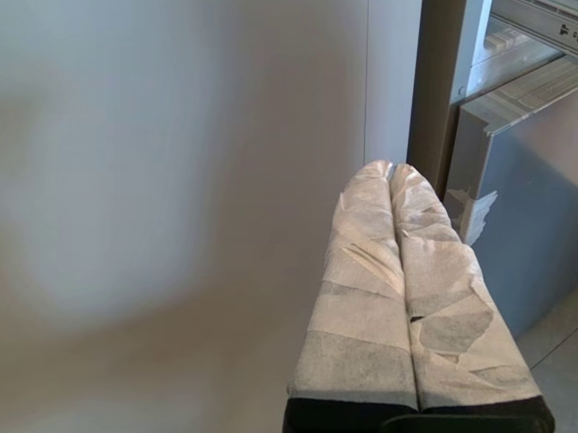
**Question:** is the cabinet at (91, 155) nearer to camera compared to pixel (466, 102)
True or false?
**Answer:** true

**Question:** Please report the distance between the lens and pixel (225, 269). Answer in cm. Use a full sentence.
**Answer:** Along the camera's viewing axis, pixel (225, 269) is 48.7 centimeters out.

**Question:** Tell me how far into the scene pixel (373, 112) sits, measured from the camera. Answer in cm. Use a full sentence.
**Answer:** The z-distance from the camera to pixel (373, 112) is 48.5 centimeters.

